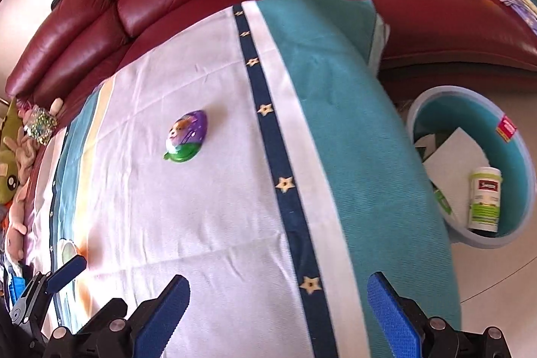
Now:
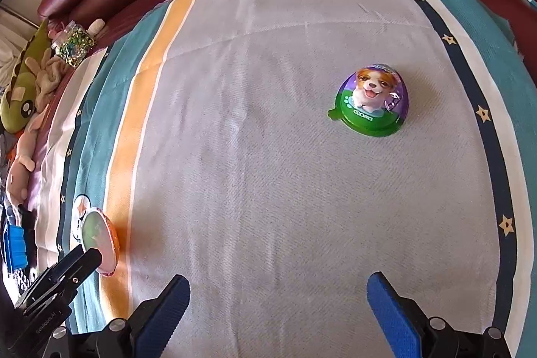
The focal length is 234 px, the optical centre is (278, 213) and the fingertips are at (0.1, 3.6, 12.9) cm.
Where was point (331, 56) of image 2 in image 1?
[170, 118]
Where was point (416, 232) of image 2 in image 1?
[205, 213]
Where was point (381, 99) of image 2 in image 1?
[177, 139]
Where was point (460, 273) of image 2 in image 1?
[241, 232]
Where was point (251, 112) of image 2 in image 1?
[133, 167]
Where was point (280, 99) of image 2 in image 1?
[145, 156]
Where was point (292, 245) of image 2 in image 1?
[149, 236]
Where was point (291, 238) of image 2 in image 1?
[149, 232]
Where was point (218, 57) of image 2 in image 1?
[121, 135]
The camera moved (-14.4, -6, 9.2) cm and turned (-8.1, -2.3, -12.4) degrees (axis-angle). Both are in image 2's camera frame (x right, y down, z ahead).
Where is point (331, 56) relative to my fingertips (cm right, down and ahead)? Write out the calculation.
Same point in image 1: (170, 118)
Lens distortion: too large to triangulate
Depth ≈ 16.0 cm
Right of the camera ≈ 4.5 cm
Down from the camera ≈ -13.2 cm
From the fingertips = (right, down, depth) - fingertips = (4.5, -13.2, 16.0) - (0.1, 3.6, 12.9) = (4.4, -16.8, 3.1) cm
Would the fingertips close on that exact spot? no
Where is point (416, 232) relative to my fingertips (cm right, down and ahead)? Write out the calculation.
Same point in image 1: (205, 213)
Lens distortion: too large to triangulate
Depth ≈ 12.9 cm
Right of the camera ≈ 8.8 cm
Down from the camera ≈ 1.2 cm
From the fingertips = (right, down, depth) - fingertips = (8.8, 1.2, 12.9) - (0.1, 3.6, 12.9) = (8.7, -2.4, 0.0) cm
Would the fingertips close on that exact spot? no
